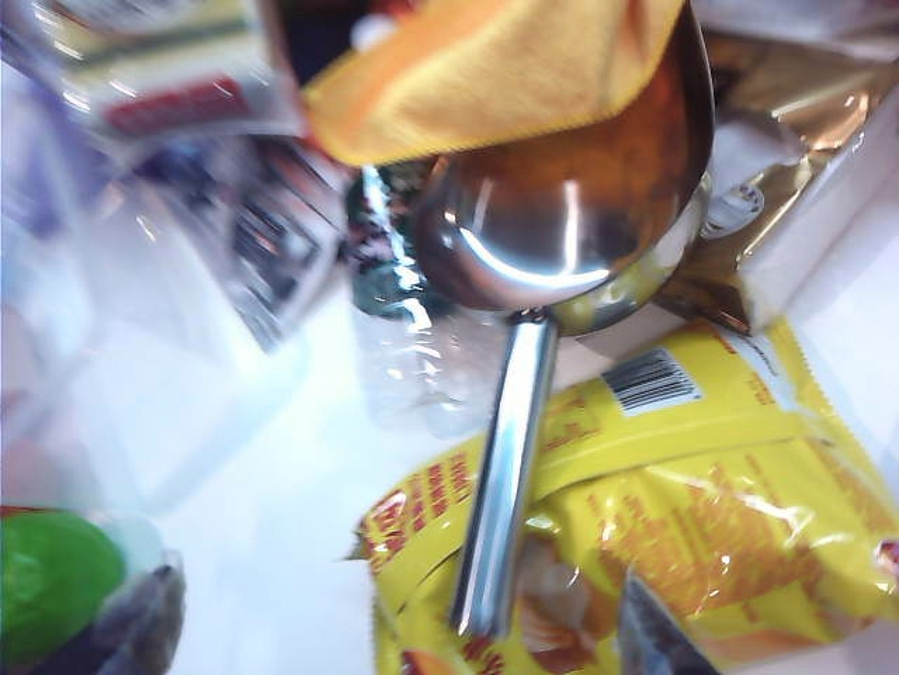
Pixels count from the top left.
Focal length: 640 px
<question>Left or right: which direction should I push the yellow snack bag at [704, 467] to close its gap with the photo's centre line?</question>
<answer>Left.</answer>
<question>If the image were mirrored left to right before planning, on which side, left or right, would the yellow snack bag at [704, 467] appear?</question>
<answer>Left.</answer>
